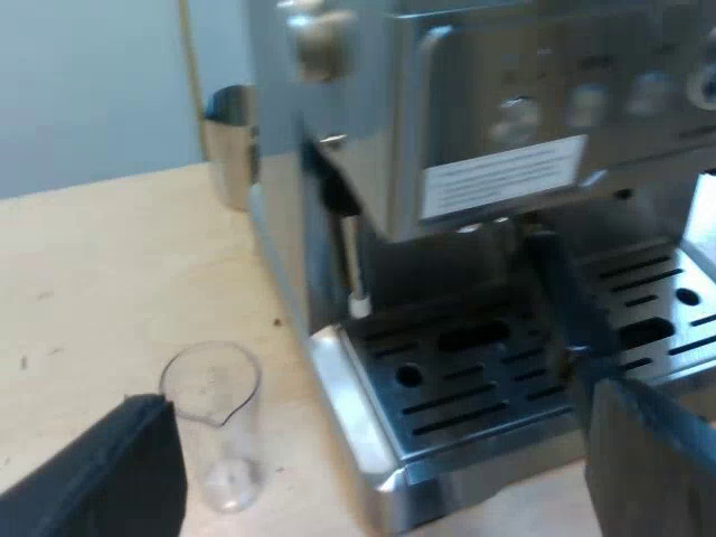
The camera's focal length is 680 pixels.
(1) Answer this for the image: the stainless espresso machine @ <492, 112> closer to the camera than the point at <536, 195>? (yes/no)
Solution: Yes.
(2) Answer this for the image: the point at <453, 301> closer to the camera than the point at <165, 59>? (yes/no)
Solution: Yes.
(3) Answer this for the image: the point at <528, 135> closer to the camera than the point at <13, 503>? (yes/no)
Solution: No.
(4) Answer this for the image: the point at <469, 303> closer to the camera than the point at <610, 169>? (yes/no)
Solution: No.
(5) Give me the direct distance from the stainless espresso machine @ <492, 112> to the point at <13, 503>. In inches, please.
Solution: 8.0 inches.
